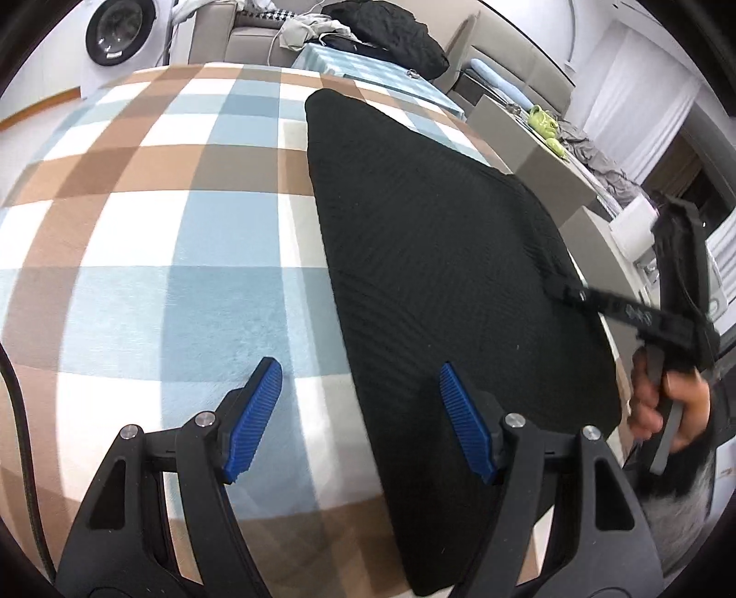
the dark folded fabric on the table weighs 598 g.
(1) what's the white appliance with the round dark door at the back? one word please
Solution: washer
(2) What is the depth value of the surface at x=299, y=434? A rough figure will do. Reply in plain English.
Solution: The depth is 14 centimetres.
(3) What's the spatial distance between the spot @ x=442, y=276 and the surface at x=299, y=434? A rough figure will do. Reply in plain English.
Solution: Somewhere around 13 centimetres.
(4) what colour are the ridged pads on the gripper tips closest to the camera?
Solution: blue
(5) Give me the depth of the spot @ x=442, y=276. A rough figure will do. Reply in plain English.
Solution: It's roughly 19 centimetres from the lens.
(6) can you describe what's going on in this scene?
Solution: a gripper with two jaws is held over a table with a checked cloth, where a piece of dark ribbed fabric is laid out. on the right, someone's hand is holding another gripper that's reaching the edge of the fabric. behind the table there's a sofa with clothes piled around it, plus a washing machine and some white curtains.
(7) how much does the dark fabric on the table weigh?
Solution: the dark fabric weighs 598 g.
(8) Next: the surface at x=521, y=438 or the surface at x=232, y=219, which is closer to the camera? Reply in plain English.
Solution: The surface at x=521, y=438, it seems.
